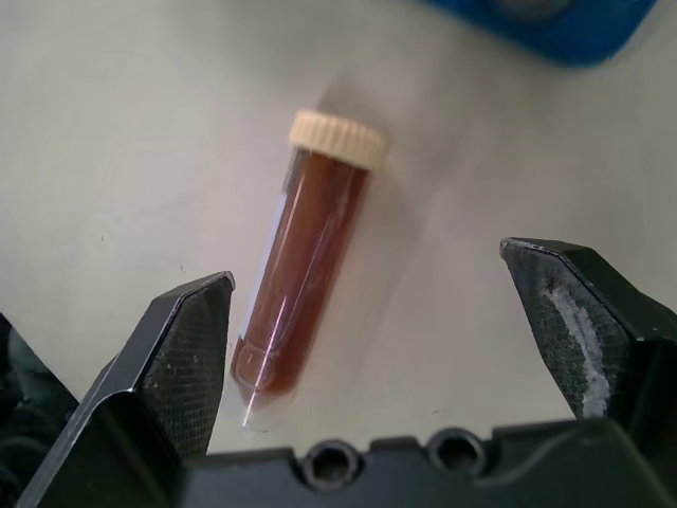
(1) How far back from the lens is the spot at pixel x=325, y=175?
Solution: 13.9 centimeters
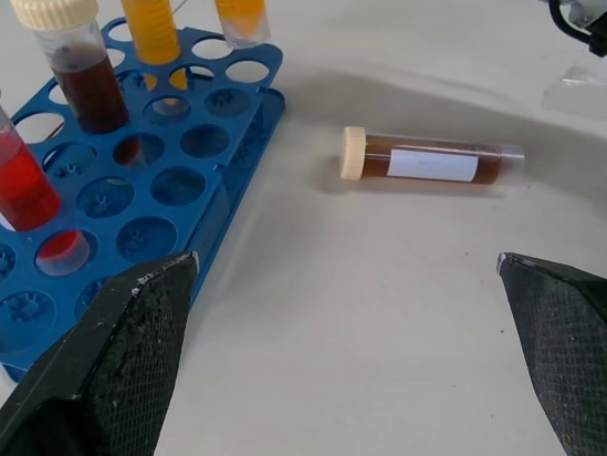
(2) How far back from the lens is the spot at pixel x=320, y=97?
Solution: 34.2 centimeters
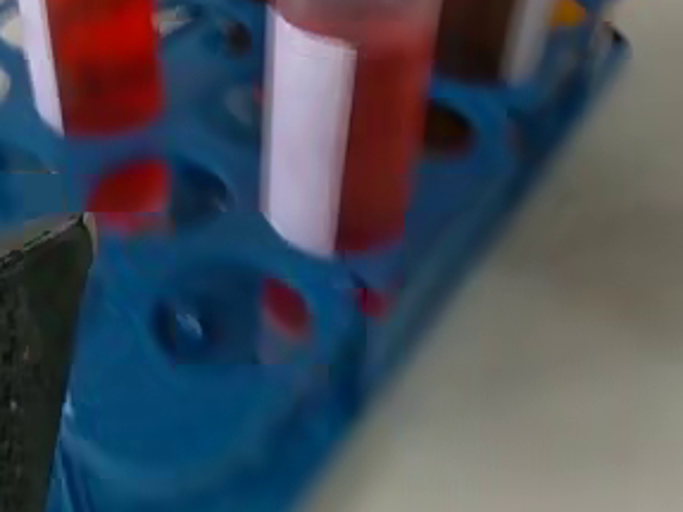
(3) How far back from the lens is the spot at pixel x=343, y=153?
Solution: 16.8 centimeters
